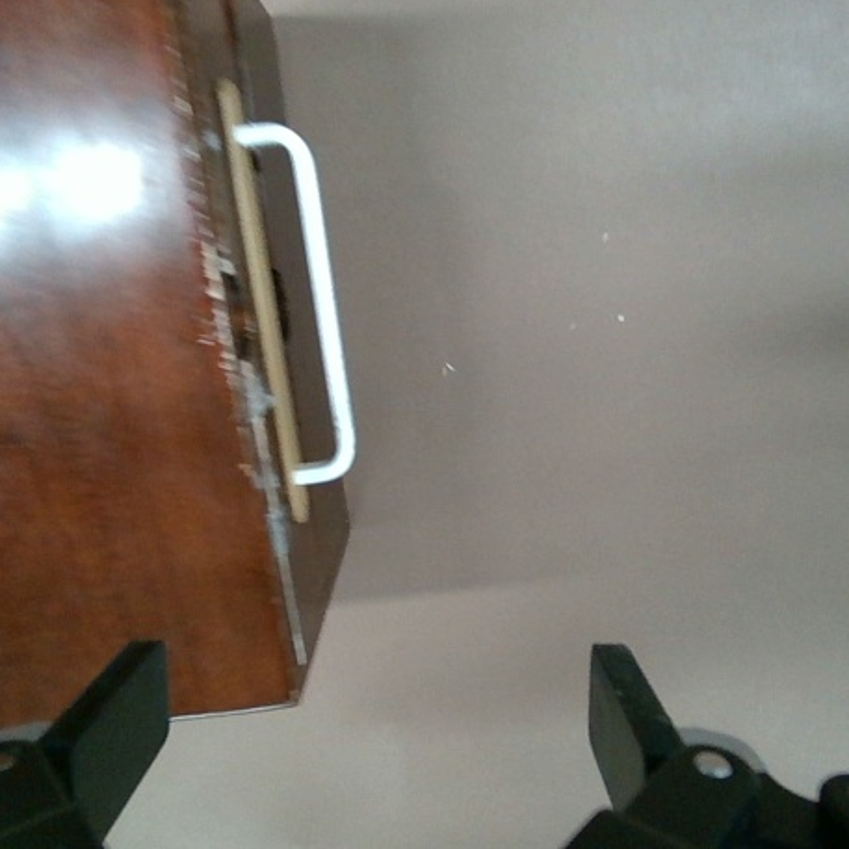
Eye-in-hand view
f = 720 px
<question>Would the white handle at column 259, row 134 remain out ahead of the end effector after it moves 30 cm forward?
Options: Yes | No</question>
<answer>No</answer>
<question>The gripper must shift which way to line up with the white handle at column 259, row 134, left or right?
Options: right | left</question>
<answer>left</answer>
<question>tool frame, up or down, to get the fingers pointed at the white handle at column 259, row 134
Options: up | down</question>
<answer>up</answer>
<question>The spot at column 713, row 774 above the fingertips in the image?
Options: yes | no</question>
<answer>no</answer>
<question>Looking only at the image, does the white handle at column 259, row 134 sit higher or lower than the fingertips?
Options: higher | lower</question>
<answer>higher</answer>
